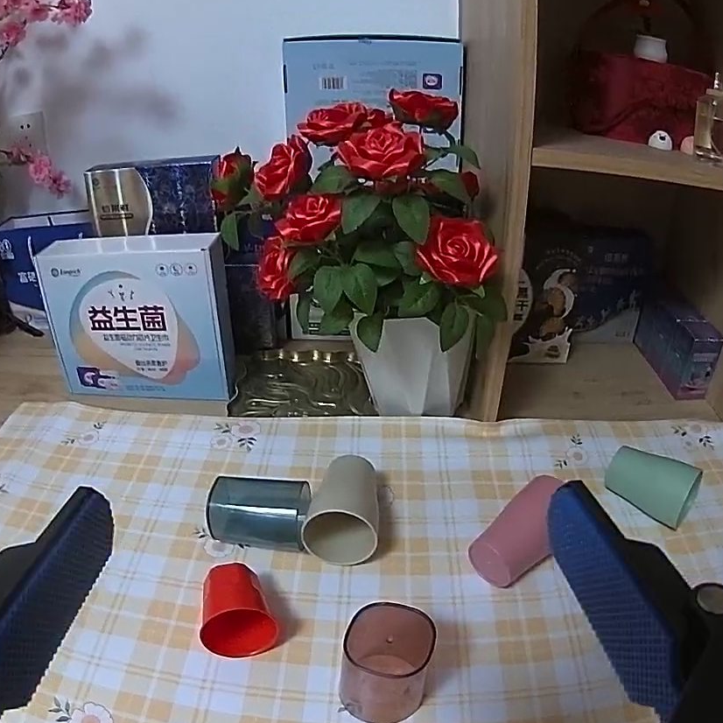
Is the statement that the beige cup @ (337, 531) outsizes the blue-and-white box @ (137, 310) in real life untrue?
Yes.

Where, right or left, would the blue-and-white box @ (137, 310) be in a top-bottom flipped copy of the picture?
Left.

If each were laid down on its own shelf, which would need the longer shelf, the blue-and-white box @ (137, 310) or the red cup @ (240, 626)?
The blue-and-white box.

